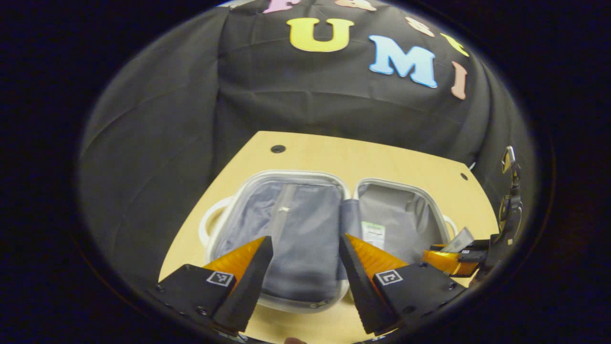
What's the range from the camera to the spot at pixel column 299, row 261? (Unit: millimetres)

218

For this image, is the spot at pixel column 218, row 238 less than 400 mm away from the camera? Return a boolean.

true

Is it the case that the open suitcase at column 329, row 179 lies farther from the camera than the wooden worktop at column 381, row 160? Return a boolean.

false

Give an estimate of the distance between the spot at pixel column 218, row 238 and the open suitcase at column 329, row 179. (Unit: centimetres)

27.3

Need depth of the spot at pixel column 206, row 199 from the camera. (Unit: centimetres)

36.7

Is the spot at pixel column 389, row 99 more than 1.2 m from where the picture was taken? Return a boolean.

false

